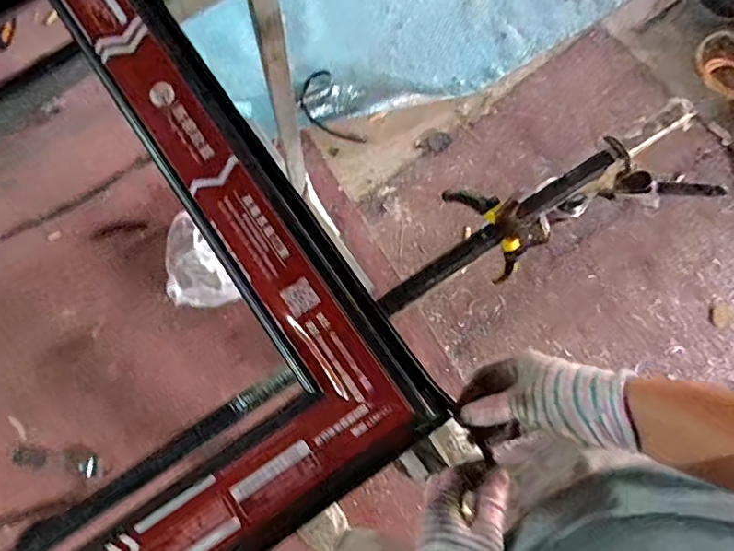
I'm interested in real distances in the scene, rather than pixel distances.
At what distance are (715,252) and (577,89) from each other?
61.8cm

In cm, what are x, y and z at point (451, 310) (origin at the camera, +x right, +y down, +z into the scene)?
(22.9, 9.7, 146.9)

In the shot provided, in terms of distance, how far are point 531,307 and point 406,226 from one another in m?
0.409

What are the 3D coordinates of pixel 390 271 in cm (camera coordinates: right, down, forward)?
(6.3, -1.2, 150.1)

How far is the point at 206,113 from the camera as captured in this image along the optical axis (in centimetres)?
48.4

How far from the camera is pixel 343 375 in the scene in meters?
0.438

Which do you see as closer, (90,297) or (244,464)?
(244,464)

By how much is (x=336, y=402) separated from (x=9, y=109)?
1656mm

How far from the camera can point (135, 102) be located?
1.585 feet

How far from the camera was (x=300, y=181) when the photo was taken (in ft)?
4.359

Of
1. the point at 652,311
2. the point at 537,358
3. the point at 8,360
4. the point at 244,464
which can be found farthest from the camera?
the point at 652,311

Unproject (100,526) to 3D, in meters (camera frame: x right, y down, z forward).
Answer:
(-0.223, 0.210, 0.435)

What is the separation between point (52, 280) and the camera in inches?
55.89

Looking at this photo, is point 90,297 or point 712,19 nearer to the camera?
point 90,297

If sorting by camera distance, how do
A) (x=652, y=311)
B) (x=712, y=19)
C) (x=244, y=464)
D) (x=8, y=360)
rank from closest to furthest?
(x=244, y=464), (x=8, y=360), (x=652, y=311), (x=712, y=19)

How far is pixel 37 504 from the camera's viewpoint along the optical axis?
1348 millimetres

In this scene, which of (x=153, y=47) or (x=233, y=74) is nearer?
(x=153, y=47)

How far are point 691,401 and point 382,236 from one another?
1.143m

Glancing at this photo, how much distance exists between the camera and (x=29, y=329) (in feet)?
4.538

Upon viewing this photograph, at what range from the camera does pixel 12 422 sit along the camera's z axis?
1.348m

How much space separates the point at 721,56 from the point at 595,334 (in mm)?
942

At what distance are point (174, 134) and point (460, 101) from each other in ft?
4.212

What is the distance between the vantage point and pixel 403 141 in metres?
1.580
